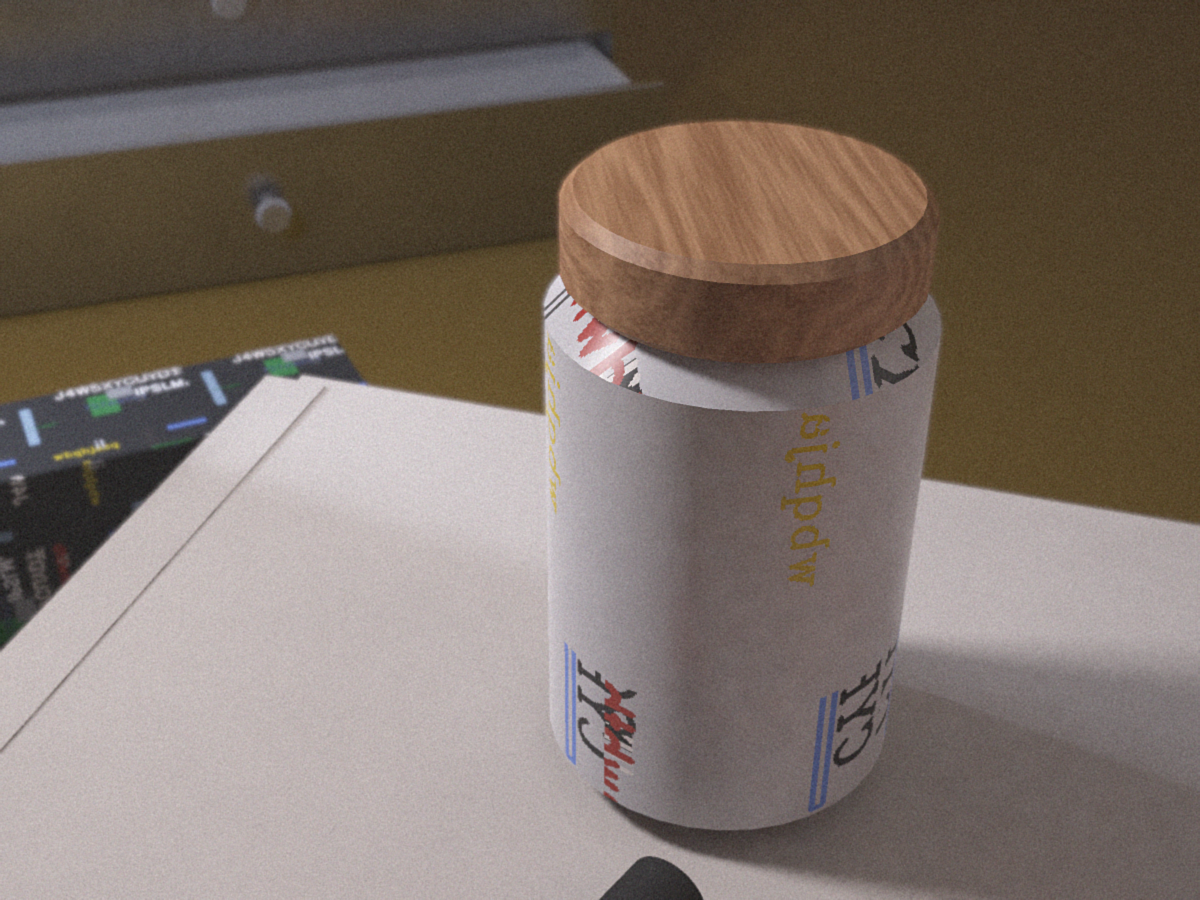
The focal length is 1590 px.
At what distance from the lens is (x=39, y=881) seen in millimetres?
258

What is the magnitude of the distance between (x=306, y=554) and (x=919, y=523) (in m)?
0.131

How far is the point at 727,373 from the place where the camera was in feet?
0.715

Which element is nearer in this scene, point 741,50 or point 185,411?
point 185,411

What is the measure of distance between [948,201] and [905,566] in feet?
4.257

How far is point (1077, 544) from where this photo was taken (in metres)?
0.337

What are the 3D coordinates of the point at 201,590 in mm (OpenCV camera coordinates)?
(-81, 28, 322)

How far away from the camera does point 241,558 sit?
331mm

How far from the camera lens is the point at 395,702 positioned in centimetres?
29.4

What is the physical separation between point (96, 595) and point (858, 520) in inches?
6.51

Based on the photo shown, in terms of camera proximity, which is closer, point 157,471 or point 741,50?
point 157,471

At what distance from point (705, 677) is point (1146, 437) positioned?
0.982 metres

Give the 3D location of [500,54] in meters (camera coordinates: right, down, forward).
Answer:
(-0.095, -0.378, 1.519)

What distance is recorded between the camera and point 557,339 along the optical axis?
0.763 ft

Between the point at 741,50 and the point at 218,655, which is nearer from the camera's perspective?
the point at 218,655

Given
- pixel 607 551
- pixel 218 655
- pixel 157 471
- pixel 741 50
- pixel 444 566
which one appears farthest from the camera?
pixel 741 50

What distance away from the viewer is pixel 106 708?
293mm

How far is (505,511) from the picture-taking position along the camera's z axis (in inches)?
13.63

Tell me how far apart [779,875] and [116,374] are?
1042mm

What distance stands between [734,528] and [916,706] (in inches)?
3.38

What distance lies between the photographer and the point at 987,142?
1.619 m

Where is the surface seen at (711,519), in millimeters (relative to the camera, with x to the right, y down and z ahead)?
(16, 10, 227)

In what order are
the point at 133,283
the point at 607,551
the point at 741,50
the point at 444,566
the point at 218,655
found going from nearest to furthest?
the point at 607,551 → the point at 218,655 → the point at 444,566 → the point at 133,283 → the point at 741,50
